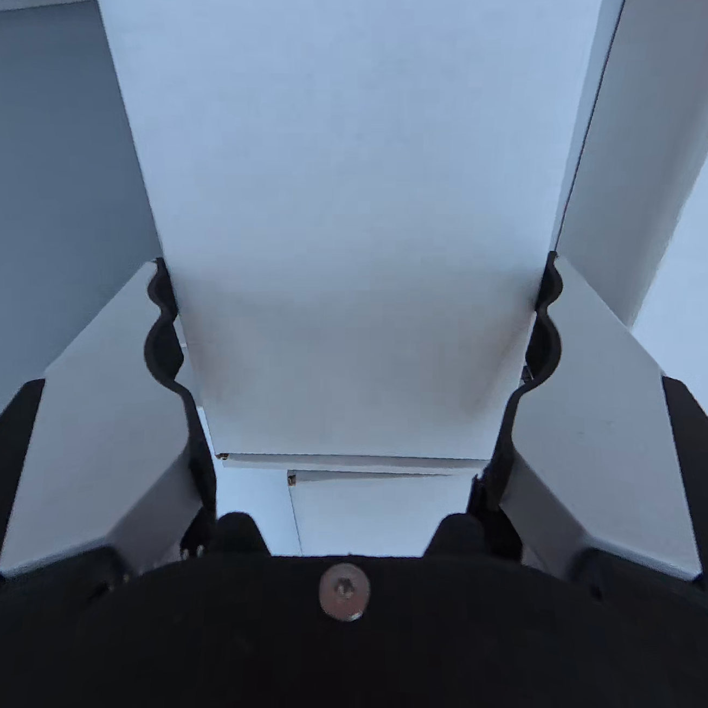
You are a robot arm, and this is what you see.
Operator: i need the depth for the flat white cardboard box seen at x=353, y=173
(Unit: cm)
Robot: 10.0
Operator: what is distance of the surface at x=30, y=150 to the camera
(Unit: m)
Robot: 0.296
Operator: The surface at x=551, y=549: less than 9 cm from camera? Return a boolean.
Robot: true
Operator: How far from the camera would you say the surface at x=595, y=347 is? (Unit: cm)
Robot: 9.1
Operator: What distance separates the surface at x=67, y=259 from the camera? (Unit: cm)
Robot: 35.3
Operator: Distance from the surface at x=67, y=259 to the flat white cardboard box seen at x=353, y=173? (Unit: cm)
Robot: 34.7
